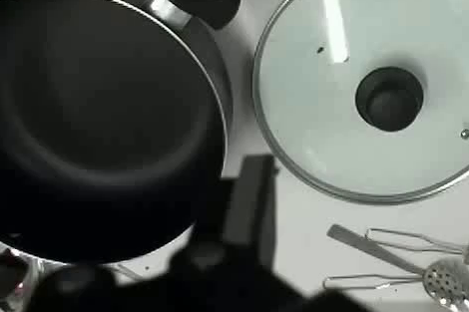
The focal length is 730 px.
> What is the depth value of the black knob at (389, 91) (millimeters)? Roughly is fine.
640
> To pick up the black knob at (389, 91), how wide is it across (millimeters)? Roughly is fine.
59
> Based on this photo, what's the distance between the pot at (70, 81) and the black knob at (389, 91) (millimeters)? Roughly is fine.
297
